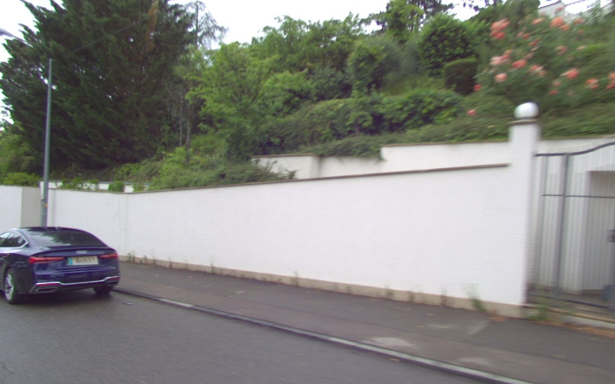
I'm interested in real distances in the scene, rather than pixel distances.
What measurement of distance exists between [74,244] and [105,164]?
1337 cm

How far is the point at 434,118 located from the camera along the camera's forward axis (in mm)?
10465

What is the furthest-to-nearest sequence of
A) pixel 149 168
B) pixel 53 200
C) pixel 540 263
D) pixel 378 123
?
pixel 53 200
pixel 149 168
pixel 378 123
pixel 540 263

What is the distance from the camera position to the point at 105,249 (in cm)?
795

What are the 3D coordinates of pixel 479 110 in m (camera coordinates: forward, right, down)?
(9.42, 3.81, -1.76)

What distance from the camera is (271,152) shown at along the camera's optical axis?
43.2ft

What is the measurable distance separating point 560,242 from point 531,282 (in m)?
1.62

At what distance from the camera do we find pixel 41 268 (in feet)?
23.7

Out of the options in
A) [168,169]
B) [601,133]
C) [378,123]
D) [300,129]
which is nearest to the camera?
[601,133]

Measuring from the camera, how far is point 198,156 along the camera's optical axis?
1413cm

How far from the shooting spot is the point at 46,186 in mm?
18631

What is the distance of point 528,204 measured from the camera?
20.6 ft

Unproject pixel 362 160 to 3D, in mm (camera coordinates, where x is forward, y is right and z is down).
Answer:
(10214, 1337, -739)

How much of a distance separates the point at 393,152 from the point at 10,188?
23033 mm

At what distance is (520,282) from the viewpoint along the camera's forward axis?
620 centimetres

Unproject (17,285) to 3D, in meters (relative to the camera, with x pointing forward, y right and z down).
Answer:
(7.41, -5.16, 1.63)

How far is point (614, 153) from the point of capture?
23.1ft

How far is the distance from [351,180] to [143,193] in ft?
26.3

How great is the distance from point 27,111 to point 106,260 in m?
16.8

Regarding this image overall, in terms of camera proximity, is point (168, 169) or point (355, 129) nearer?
point (355, 129)

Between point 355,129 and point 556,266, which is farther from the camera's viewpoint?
point 355,129

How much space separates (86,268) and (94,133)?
507 inches

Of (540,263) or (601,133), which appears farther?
(601,133)
